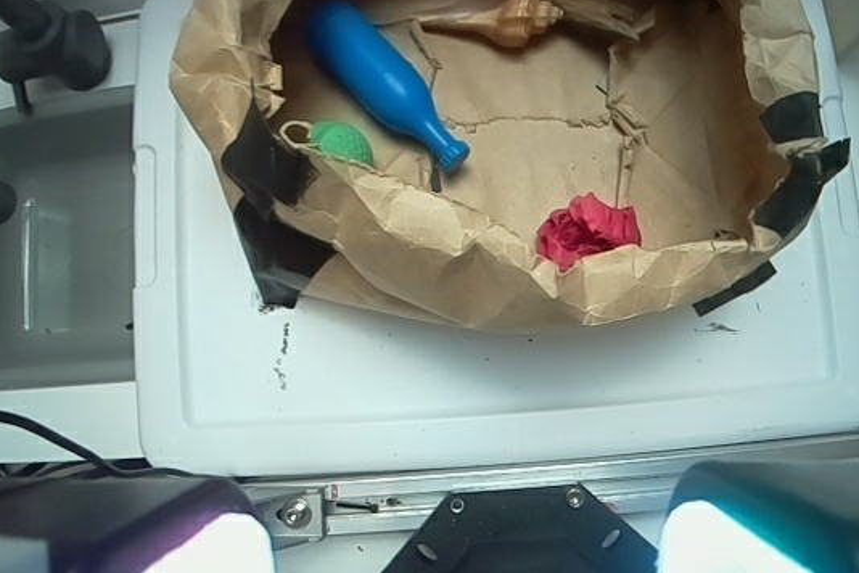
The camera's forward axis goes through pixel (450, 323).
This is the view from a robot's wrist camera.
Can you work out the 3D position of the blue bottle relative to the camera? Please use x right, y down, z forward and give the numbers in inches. -1.4, -4.9, 10.8
